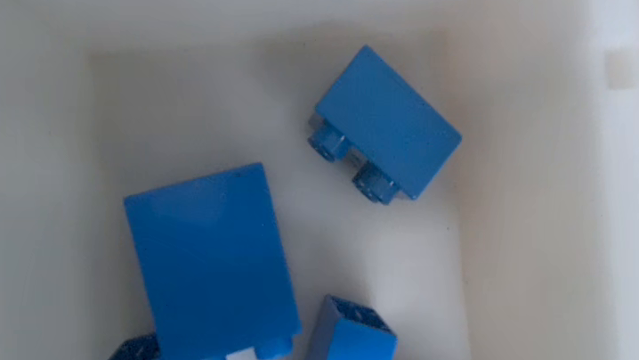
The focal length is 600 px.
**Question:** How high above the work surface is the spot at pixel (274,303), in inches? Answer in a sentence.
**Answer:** Measured up from the work surface, the spot at pixel (274,303) is at 1.4 in.

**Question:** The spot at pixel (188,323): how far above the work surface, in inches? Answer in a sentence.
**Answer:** Measured up from the work surface, the spot at pixel (188,323) is at 1.4 in.

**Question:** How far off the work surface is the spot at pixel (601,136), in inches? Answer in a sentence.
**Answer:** Relative to the work surface, the height of the spot at pixel (601,136) is 3.1 in.

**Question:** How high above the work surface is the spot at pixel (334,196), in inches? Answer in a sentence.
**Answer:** Relative to the work surface, the height of the spot at pixel (334,196) is 0.0 in.

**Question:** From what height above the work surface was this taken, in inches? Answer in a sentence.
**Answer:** The camera is 6.9 in above the work surface.

